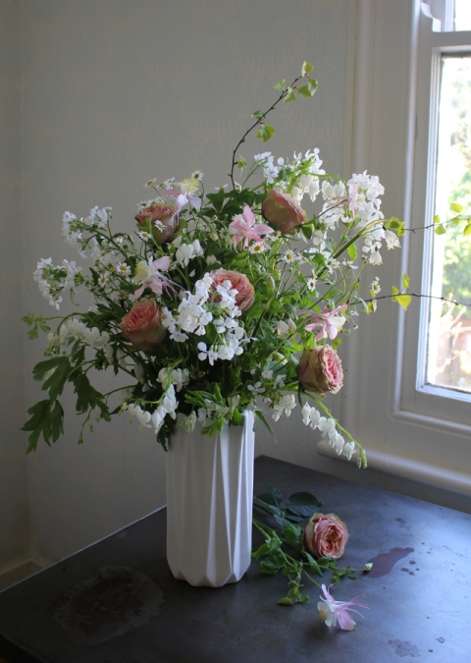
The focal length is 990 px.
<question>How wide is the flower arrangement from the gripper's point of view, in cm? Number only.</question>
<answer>54</answer>
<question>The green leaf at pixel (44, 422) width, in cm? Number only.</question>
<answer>5</answer>
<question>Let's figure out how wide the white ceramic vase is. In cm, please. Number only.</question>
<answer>11</answer>
